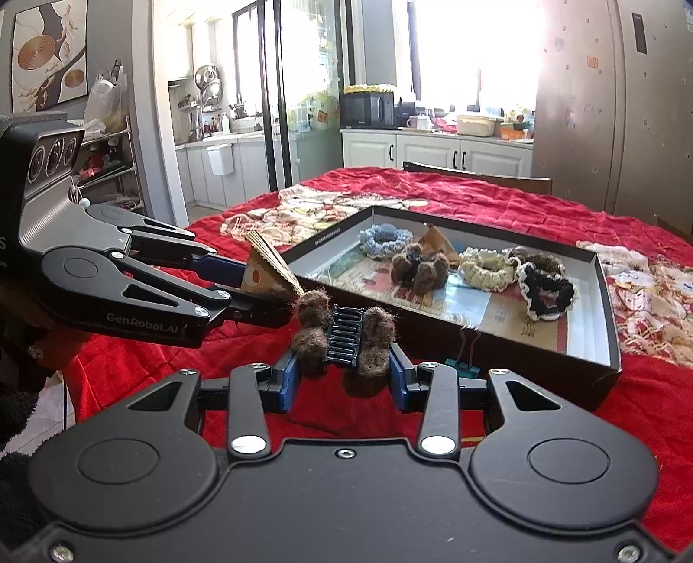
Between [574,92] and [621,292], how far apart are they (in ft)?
4.110

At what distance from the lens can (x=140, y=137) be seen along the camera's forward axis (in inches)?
46.62

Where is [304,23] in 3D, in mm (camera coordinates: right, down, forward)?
(-291, -1805, 1809)

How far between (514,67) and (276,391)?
2.425 meters

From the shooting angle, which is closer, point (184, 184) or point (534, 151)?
point (534, 151)

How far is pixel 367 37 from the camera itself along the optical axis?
2.108 meters

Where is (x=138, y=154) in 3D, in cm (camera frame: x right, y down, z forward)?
(-98.0, -56.3, 123.4)

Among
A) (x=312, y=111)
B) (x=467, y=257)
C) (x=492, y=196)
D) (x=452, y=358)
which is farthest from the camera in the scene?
(x=312, y=111)

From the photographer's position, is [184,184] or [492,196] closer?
[492,196]

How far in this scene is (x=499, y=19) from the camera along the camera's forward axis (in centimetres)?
152.7

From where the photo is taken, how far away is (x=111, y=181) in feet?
4.215

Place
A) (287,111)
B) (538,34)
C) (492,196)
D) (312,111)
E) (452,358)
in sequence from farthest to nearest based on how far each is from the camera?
(312,111) > (287,111) > (538,34) > (492,196) > (452,358)

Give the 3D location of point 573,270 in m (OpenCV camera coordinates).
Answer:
(0.274, -0.002, 0.317)

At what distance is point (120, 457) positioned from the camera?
4.3 centimetres

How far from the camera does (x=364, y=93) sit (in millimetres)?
2031

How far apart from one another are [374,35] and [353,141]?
974 millimetres

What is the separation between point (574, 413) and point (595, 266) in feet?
1.103

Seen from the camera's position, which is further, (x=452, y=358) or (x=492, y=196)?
(x=492, y=196)

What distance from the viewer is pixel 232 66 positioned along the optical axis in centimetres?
322.6

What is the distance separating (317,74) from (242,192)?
1.330 meters

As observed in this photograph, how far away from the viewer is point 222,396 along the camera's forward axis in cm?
8.4

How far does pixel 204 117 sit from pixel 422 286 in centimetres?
411.4

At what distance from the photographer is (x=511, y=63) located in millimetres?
1652
